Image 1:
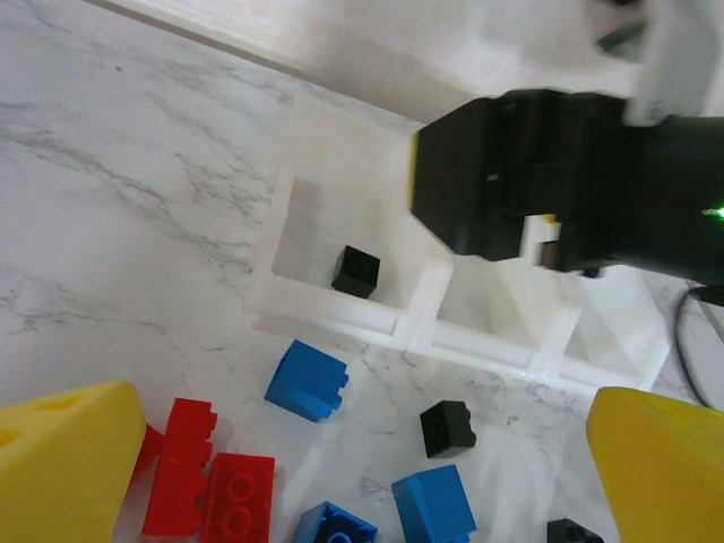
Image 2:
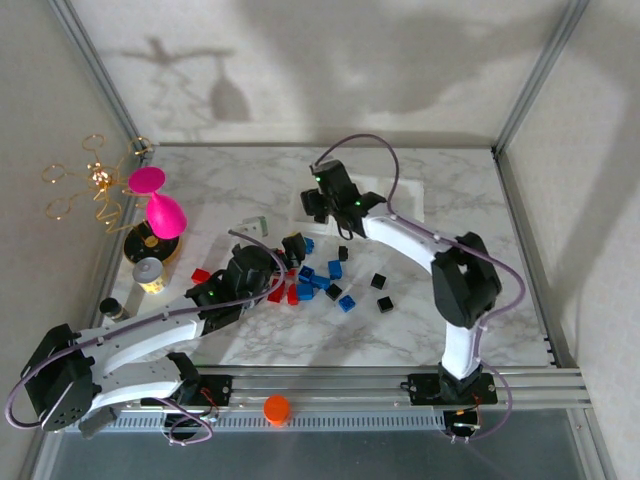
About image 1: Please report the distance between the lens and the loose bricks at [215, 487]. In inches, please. About 8.9 in from the camera.
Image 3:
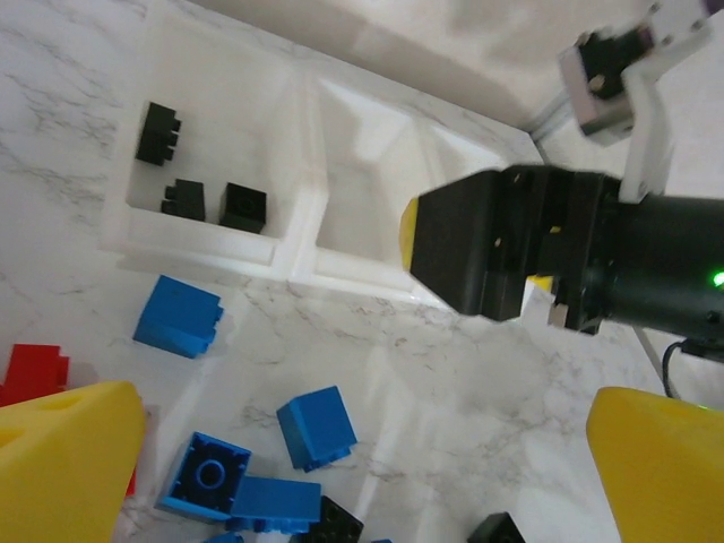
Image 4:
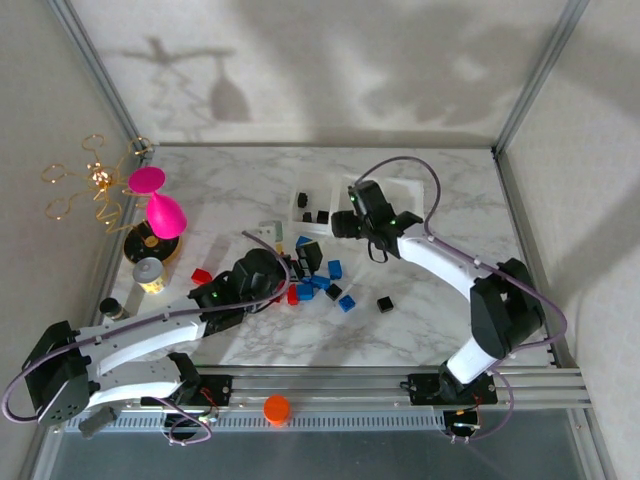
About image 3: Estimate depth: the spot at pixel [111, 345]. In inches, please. 10.2 in or so.
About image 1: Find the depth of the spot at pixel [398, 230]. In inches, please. 14.5 in from the camera.
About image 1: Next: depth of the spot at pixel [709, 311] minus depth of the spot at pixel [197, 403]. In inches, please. The gap is 15.7 in.
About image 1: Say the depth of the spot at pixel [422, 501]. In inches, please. Roughly 10.1 in from the viewpoint.
